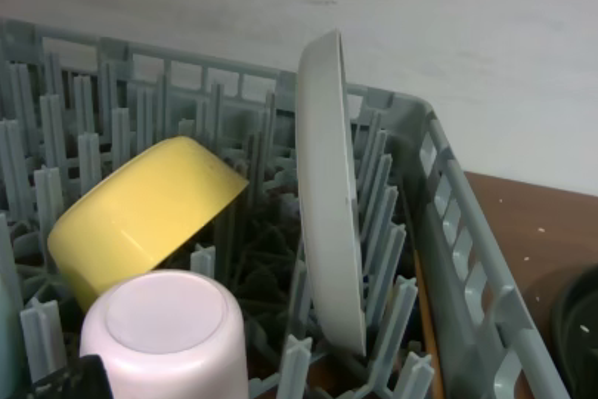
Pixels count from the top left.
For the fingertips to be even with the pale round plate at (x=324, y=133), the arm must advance 12 centimeters.
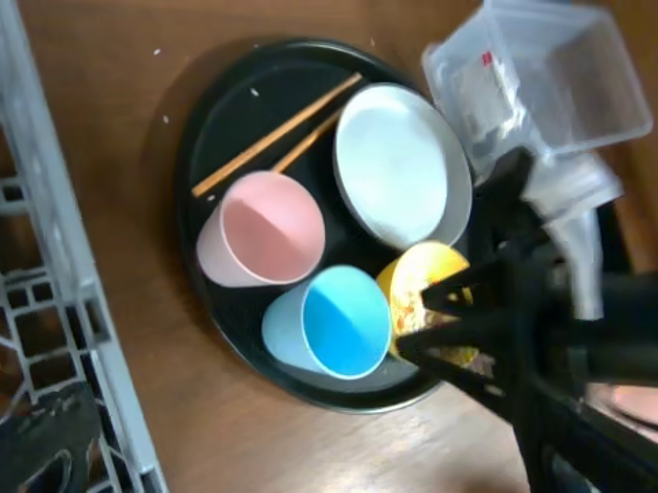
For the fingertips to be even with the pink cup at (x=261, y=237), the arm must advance 24 centimeters.
